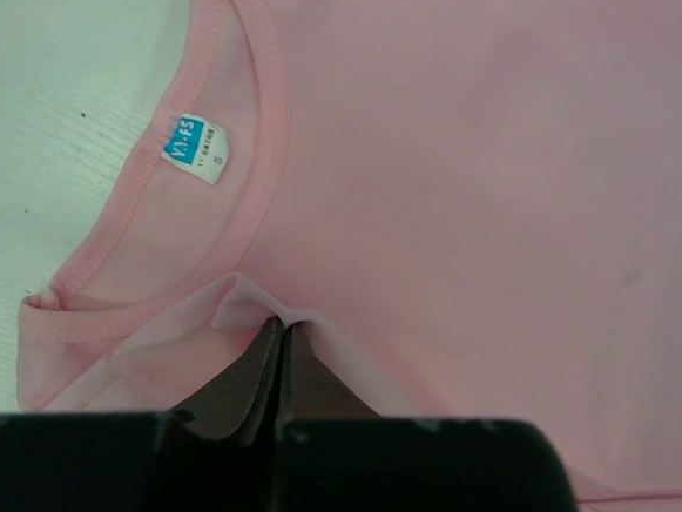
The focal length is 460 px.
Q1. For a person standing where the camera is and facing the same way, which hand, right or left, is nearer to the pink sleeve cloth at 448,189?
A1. Right.

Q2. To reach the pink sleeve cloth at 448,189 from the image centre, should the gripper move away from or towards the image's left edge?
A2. Away from.

